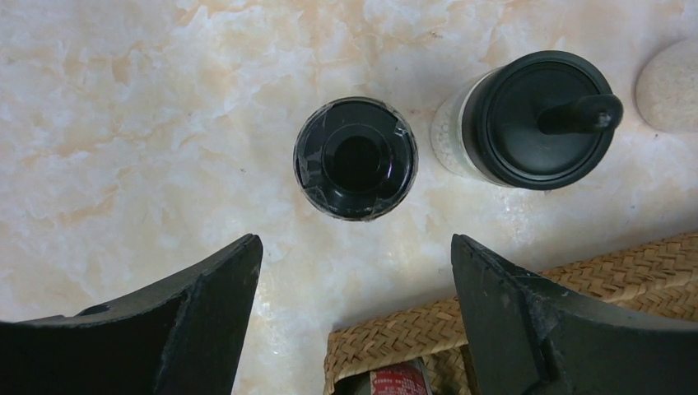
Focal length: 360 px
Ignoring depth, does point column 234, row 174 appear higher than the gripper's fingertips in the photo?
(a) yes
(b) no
a
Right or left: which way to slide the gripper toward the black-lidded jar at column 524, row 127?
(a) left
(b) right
b
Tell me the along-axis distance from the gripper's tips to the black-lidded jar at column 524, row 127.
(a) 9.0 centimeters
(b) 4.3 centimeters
b
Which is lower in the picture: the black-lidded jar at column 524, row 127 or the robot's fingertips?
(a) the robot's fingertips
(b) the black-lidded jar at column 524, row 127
a
